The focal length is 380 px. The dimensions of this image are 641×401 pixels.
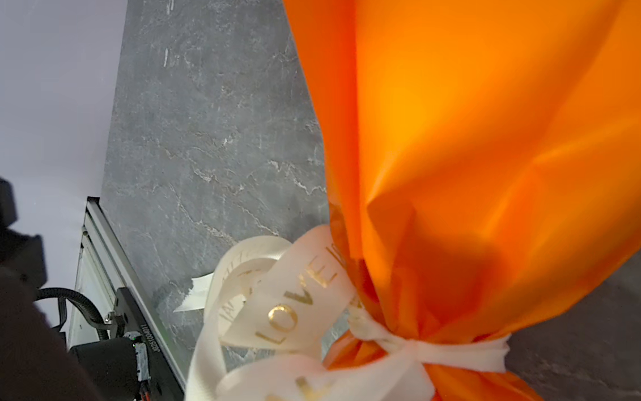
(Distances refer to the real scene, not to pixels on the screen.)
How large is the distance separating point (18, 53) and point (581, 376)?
638 millimetres

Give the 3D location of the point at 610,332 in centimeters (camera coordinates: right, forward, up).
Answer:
(9.4, 11.8, -4.0)

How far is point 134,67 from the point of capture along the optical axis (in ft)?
1.590

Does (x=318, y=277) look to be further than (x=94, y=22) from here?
No

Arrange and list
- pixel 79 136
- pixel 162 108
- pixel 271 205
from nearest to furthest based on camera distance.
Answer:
pixel 271 205
pixel 162 108
pixel 79 136

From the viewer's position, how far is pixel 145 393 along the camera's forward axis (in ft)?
1.242

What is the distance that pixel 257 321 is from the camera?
122 mm

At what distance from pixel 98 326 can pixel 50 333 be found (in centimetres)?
42.3

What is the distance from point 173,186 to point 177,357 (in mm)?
153

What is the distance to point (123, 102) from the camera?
514 mm

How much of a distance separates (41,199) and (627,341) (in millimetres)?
694

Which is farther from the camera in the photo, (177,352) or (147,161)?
(147,161)

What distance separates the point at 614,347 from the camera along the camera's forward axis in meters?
0.118

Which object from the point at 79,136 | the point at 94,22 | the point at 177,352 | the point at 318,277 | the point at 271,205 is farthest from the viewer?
the point at 79,136

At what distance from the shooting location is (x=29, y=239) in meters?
0.138

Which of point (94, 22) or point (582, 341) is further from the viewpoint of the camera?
point (94, 22)

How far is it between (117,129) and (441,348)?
1.781ft

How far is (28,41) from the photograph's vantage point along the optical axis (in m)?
0.499

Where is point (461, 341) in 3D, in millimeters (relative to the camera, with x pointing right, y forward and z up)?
(39, 101, -36)

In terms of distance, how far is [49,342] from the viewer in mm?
97

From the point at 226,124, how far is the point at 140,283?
0.242m

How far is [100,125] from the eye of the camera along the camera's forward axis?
581 millimetres

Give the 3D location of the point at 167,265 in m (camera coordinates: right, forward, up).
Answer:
(-0.152, 0.388, -0.061)
